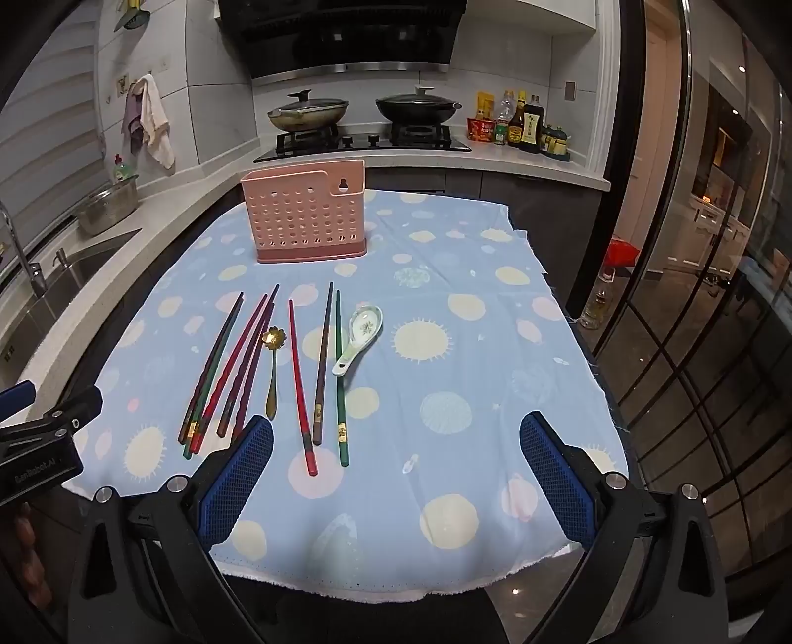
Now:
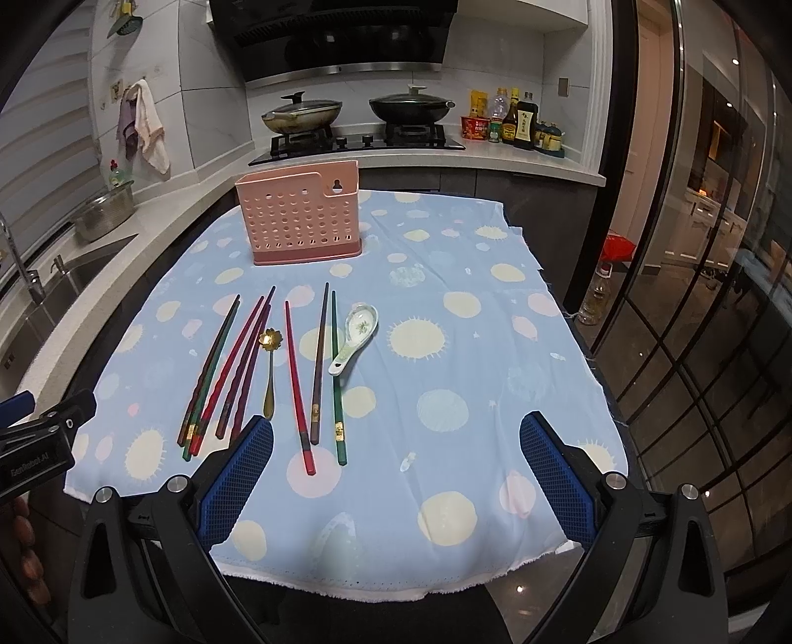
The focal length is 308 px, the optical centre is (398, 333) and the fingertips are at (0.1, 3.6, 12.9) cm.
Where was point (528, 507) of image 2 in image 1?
[530, 511]
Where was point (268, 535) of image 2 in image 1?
[268, 536]
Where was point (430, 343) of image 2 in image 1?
[434, 344]
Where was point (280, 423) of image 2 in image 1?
[282, 423]
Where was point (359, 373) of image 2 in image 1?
[362, 374]
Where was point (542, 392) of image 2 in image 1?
[546, 395]
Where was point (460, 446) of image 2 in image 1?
[463, 448]
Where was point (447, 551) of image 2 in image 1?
[448, 554]
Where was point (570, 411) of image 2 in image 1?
[575, 415]
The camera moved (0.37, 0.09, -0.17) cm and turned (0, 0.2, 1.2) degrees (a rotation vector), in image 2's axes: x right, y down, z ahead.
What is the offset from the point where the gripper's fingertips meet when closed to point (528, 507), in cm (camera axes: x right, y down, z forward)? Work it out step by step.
Same point in image 1: (530, 511)
Lens distortion: too large to triangulate
Depth by eye ~ 20.4 cm
Right of the camera ~ 10.6 cm
Down from the camera ~ 14.2 cm
From the fingertips = (right, down, depth) - fingertips = (10.6, 14.2, 20.4) - (0.1, 3.6, 12.9) = (10.5, 10.6, 7.5) cm
Is that point where the fingertips would close? no
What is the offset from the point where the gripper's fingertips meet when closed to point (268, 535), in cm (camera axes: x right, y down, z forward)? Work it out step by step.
Same point in image 1: (268, 536)
Lens distortion: too large to triangulate
Depth by eye ~ 18.7 cm
Right of the camera ~ -10.2 cm
Down from the camera ~ 15.9 cm
From the fingertips = (right, down, depth) - fingertips = (-10.2, 15.9, 18.7) - (0.1, 3.6, 12.9) = (-10.3, 12.3, 5.8) cm
Is that point where the fingertips would close? no
